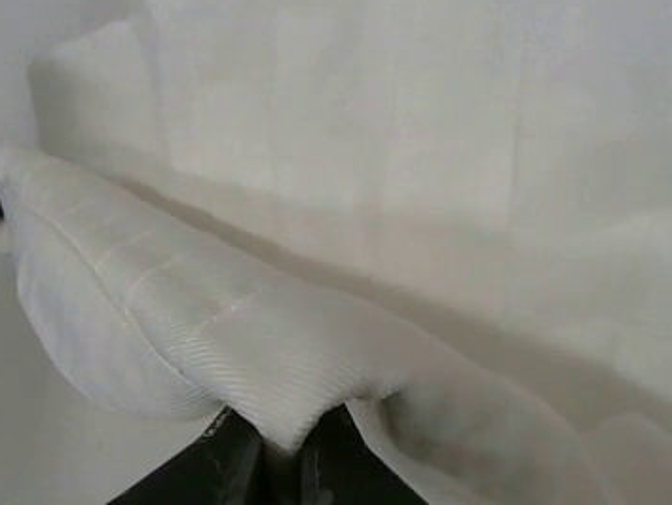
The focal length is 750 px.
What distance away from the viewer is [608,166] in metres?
0.205

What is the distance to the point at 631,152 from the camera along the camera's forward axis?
201 millimetres

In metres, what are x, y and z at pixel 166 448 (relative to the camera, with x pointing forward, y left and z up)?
(0.382, 0.089, -0.103)

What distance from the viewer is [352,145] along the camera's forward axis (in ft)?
0.903

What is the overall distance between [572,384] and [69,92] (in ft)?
1.133

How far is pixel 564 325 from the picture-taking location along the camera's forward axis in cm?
21.4

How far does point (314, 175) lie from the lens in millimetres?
290

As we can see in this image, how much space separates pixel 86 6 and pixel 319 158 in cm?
22.0

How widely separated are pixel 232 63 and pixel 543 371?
0.624ft

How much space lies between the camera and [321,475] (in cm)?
9.3

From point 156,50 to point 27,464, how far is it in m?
0.314

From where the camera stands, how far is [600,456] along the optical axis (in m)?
0.202

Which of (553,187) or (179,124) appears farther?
(179,124)

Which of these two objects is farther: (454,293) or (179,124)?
(179,124)

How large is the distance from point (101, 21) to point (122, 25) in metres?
0.026

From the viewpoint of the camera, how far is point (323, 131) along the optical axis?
0.937 feet

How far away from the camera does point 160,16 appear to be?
367mm

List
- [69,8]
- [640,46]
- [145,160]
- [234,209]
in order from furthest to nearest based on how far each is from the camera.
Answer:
[69,8], [145,160], [234,209], [640,46]

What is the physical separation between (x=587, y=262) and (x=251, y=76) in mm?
168

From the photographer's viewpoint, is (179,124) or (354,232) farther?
(179,124)

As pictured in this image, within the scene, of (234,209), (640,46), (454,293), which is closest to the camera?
(640,46)

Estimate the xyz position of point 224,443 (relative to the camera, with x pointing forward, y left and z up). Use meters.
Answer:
(0.105, 0.016, -0.028)

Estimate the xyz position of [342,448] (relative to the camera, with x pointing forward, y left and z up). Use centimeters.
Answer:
(10.3, -0.1, -2.8)
